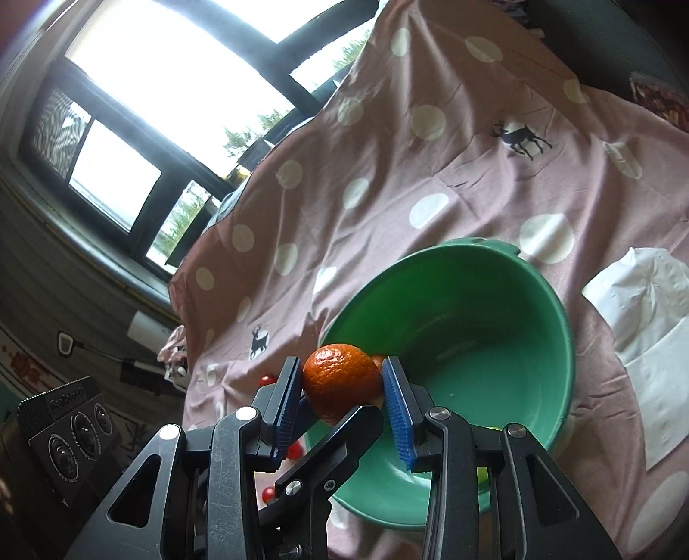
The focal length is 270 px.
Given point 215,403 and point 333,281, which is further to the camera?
point 215,403

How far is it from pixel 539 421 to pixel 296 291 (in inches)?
17.02

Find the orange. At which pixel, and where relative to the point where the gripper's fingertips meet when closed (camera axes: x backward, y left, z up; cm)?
(339,379), offset (1.8, 0.3, 0.0)

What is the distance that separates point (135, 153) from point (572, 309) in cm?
156.4

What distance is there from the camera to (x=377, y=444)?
211 millimetres

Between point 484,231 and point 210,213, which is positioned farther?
point 210,213

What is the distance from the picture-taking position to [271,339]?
46.6cm

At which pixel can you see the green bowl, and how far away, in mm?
[555,310], 110 mm

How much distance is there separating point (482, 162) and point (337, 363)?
37.3cm

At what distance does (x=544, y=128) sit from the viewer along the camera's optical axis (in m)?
0.249

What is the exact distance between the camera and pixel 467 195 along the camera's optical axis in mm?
311

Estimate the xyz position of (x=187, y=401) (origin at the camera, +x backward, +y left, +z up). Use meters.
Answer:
(-0.593, 0.426, -0.289)

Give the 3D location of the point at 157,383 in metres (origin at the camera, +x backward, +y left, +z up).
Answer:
(-1.192, 1.071, -0.507)

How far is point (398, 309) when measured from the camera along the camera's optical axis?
0.245m

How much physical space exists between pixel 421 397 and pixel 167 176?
137.4cm

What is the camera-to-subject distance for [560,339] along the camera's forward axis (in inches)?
4.26

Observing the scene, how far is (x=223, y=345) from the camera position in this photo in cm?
61.9

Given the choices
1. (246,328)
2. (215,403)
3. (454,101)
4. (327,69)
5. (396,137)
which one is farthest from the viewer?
(327,69)

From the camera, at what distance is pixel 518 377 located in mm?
165
